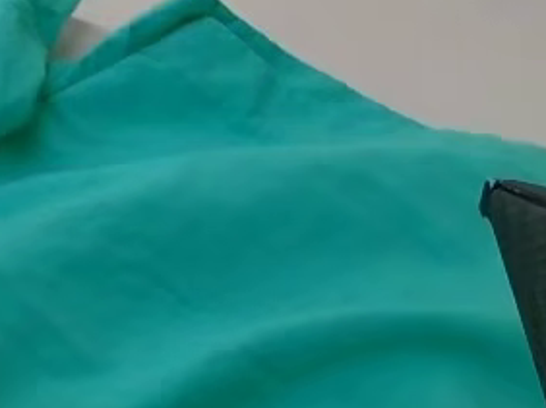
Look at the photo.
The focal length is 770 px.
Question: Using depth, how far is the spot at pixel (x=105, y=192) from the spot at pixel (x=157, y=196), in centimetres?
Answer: 1.3

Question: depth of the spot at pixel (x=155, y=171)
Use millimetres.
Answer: 201

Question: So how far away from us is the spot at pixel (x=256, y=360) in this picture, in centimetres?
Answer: 16.4

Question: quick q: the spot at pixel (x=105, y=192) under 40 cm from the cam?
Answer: yes

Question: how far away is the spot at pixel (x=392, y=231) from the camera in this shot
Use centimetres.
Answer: 22.0

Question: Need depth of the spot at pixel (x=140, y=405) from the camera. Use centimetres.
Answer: 14.6

